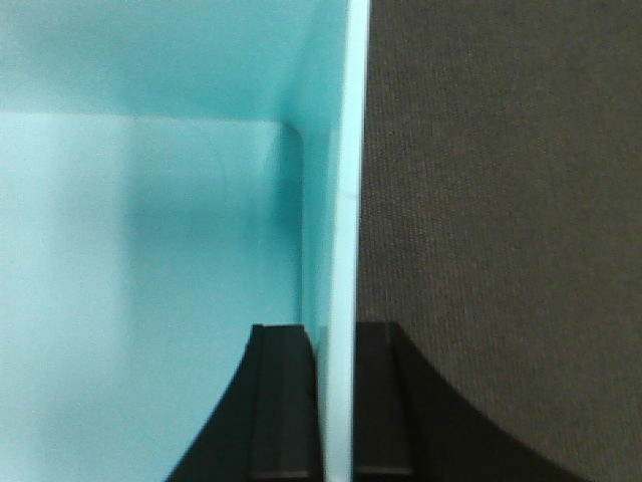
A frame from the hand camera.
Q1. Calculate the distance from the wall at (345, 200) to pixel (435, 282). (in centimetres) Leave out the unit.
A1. 14.5

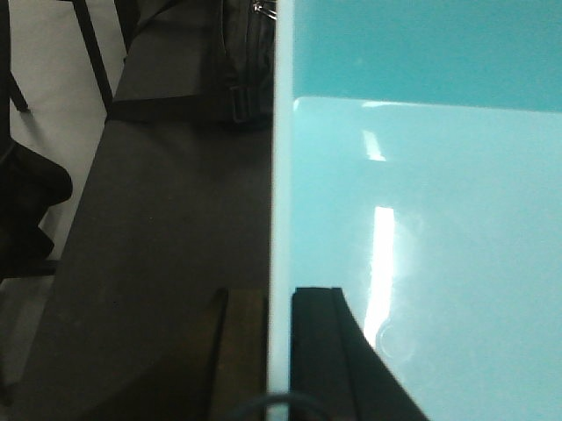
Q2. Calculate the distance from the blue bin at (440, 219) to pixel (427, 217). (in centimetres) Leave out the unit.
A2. 0.6

